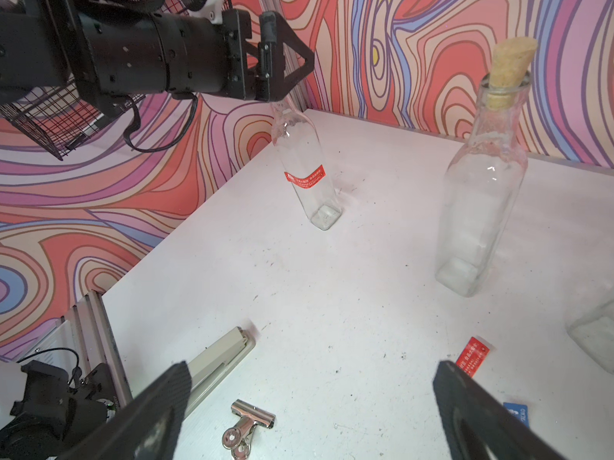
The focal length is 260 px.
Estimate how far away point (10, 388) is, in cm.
30.4
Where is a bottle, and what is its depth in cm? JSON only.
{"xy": [484, 176], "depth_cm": 21.8}
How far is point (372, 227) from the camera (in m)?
0.469
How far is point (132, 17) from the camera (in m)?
0.198
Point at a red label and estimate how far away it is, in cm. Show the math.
Pixel: (307, 183)
Endpoints: (290, 181), (325, 174)
Size in the image = √((325 - 290)² + (181 - 174)²) = 36 px
Actual size ≈ 5.9 cm
Depth = focal length × actual size / size in the image = 260 × 5.9 / 36 = 42.6 cm
